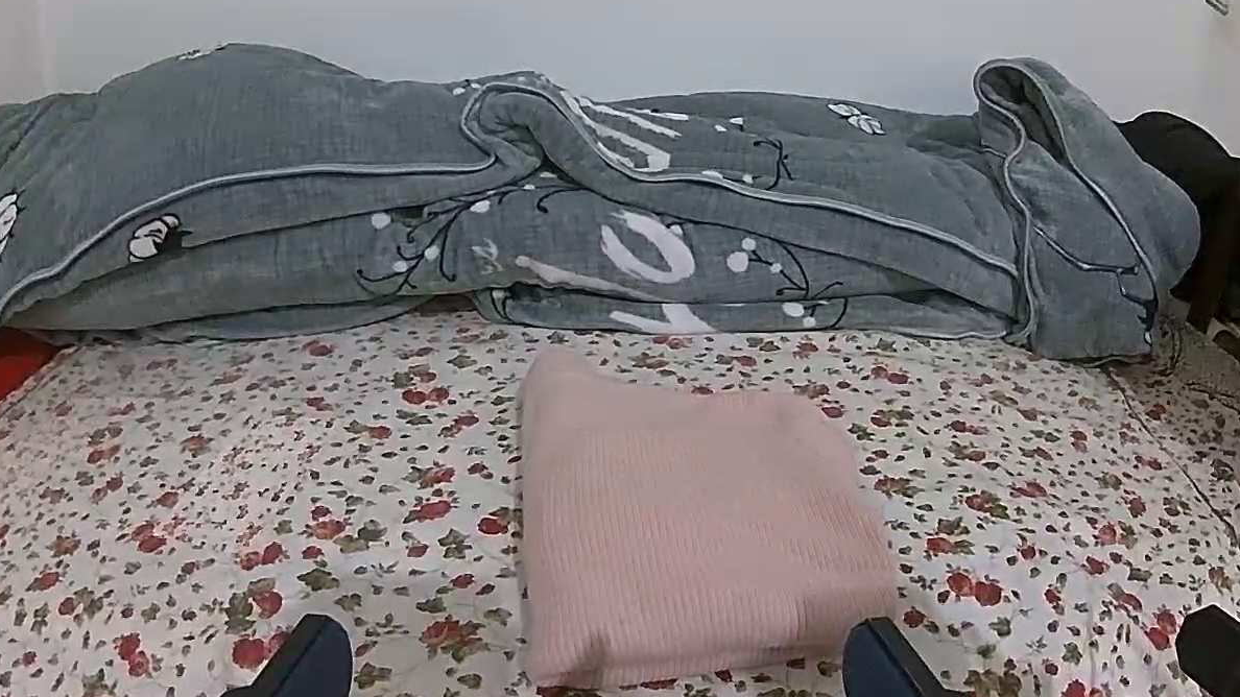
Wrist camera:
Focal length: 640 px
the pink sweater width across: 20cm
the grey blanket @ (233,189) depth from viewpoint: 52cm
